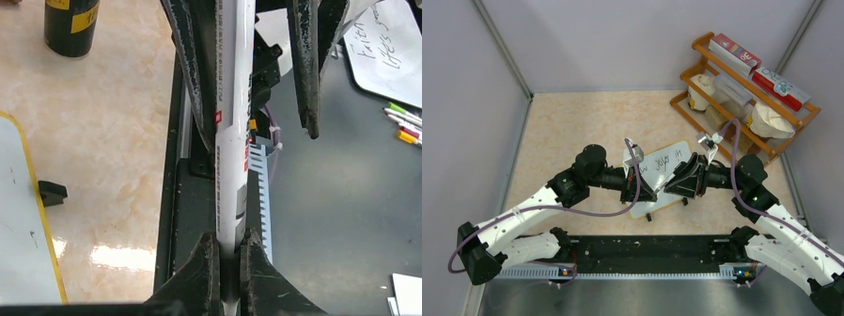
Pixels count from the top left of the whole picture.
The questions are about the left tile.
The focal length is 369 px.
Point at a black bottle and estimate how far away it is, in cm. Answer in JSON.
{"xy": [73, 9], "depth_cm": 39.9}
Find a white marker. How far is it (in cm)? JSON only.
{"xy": [235, 108], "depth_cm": 10.5}
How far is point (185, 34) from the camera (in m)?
0.107
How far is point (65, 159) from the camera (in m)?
0.409
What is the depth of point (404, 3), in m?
1.022
